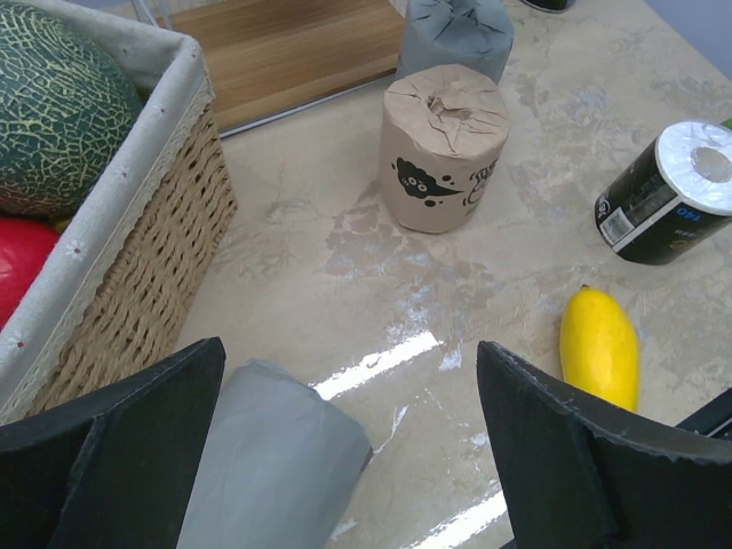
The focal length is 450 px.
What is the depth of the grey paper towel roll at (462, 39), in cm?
42.1
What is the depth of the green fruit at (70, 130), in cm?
25.6
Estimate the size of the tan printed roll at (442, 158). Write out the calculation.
True size ≈ 14.7 cm
Edges: (435, 232), (451, 65)
Size in pixels = √((451 - 435)² + (232 - 65)²) = 168 px
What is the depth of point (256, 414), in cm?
26.3
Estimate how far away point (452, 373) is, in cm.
38.8
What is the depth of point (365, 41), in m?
0.54
